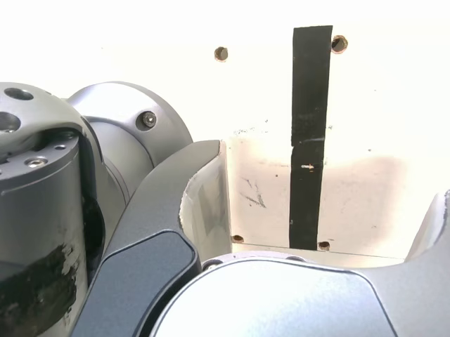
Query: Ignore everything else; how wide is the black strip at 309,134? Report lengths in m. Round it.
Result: Approximately 0.02 m.
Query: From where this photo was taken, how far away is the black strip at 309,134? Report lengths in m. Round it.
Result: 0.17 m from the camera.
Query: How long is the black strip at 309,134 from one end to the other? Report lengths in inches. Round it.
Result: It's about 6 in long.
